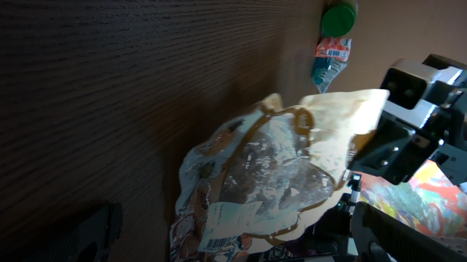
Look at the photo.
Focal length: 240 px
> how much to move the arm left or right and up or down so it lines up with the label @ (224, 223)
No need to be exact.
left by 0 inches, down by 2 inches
